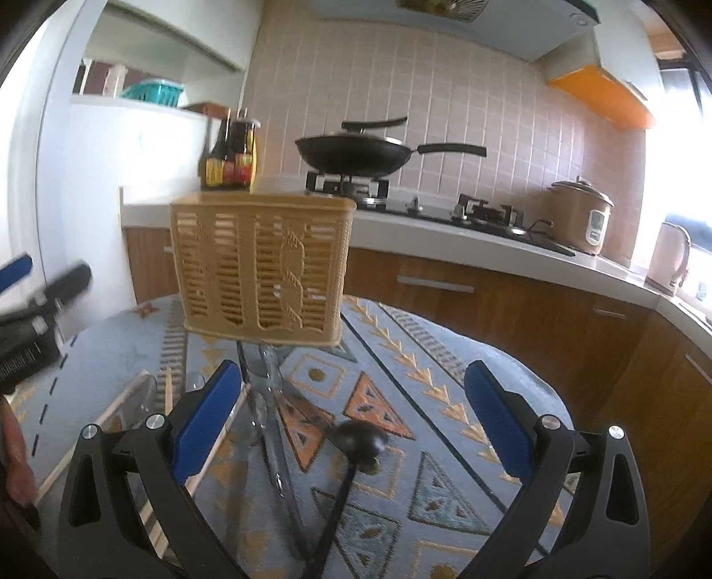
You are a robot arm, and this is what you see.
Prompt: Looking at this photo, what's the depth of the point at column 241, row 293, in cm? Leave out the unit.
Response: 26.4

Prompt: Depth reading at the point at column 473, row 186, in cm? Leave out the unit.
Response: 93.6

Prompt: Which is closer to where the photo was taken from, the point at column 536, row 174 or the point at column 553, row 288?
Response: point at column 553, row 288

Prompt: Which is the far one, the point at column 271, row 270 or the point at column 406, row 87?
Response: point at column 406, row 87

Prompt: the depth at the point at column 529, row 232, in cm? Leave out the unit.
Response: 72.9

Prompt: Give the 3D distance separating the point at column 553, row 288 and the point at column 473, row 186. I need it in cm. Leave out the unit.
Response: 62.0

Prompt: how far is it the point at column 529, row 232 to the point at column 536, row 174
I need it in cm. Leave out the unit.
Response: 38.4

